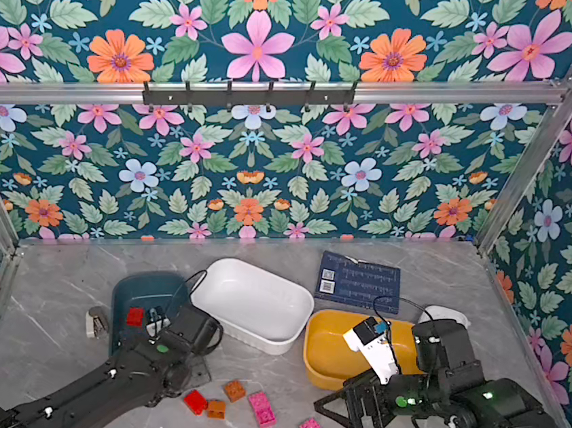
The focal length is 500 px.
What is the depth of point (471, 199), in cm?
116.8
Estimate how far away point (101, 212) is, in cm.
118.8
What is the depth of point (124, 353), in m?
0.62
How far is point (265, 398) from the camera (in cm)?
94.9
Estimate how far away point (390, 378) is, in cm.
70.3
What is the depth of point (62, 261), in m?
1.19
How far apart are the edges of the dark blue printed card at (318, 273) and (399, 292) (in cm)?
18.1
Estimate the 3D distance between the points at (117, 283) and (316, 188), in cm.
50.0
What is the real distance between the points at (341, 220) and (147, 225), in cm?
47.5
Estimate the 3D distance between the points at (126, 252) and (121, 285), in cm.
16.9
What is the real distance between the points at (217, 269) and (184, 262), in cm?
12.6
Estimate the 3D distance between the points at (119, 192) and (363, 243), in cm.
60.0
